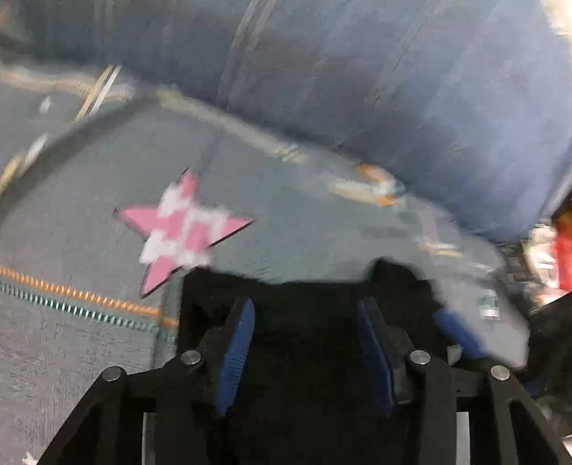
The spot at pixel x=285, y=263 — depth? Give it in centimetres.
approx. 21.3cm
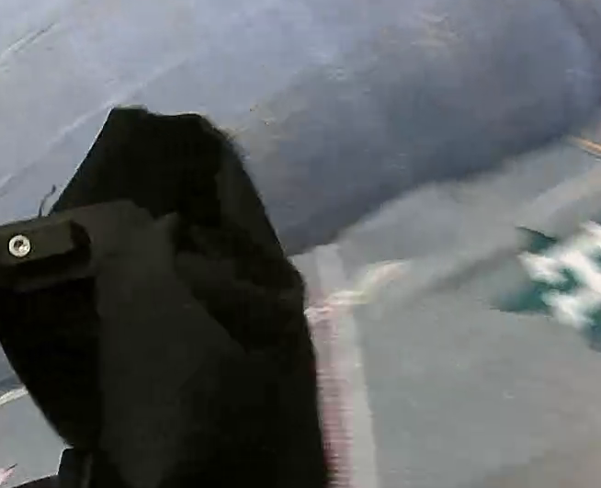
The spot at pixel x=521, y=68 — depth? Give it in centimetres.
approx. 42.9cm
